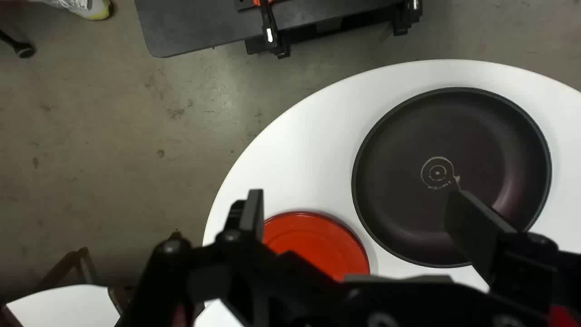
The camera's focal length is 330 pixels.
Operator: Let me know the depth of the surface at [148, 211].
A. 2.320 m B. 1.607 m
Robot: B. 1.607 m
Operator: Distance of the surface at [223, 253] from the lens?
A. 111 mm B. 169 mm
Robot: A. 111 mm
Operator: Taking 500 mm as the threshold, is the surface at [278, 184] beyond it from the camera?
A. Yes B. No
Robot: A. Yes
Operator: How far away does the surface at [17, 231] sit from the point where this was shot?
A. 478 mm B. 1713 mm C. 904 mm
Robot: B. 1713 mm
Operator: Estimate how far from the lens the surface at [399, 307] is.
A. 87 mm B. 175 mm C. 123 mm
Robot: A. 87 mm
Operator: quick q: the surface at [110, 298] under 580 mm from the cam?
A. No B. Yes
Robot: A. No
